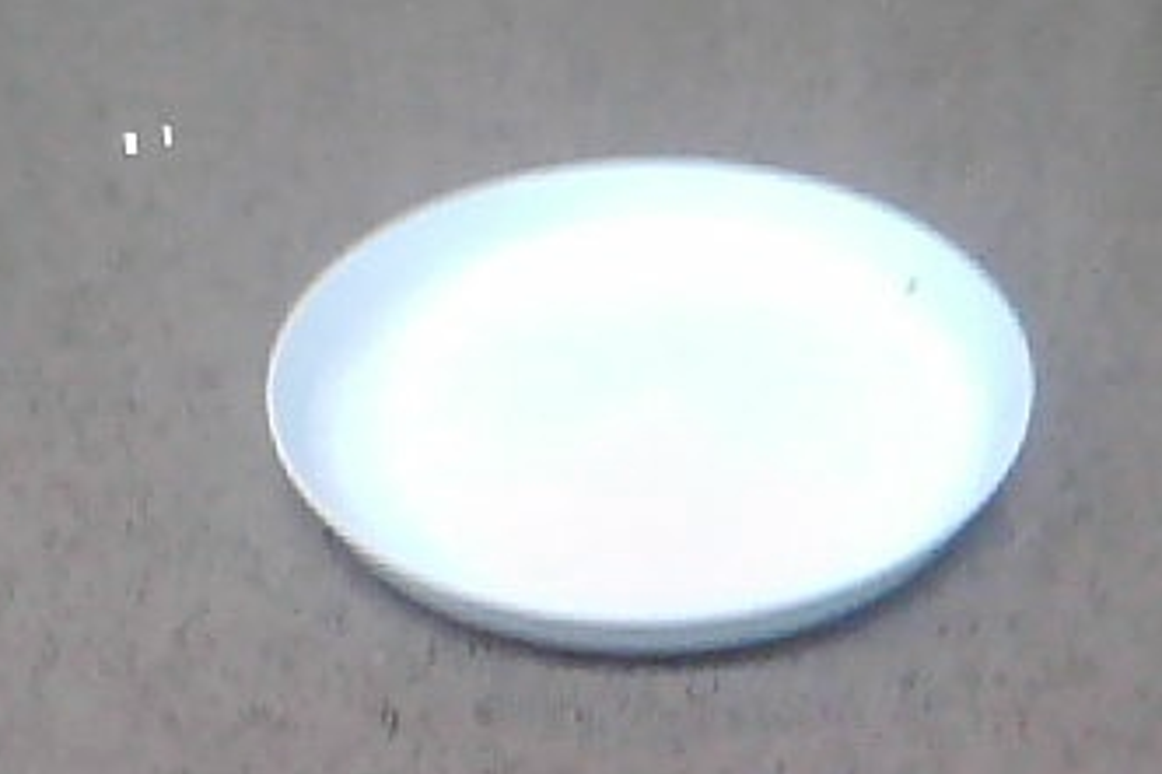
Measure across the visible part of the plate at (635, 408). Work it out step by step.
Actual size ≈ 18.0 cm
Edges: (271, 406), (1030, 406)
Size in the image = 1030 - 271 = 759 px
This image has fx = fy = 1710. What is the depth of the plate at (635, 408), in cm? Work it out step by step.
Depth = focal length × actual size / size in the image = 1710 × 18.0 / 759 = 40.6 cm
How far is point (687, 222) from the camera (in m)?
0.477
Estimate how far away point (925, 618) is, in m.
0.381
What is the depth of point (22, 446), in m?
0.431
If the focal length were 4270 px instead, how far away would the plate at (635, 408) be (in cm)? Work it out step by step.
Depth = focal length × actual size / size in the image = 4270 × 18.0 / 759 = 101.3 cm
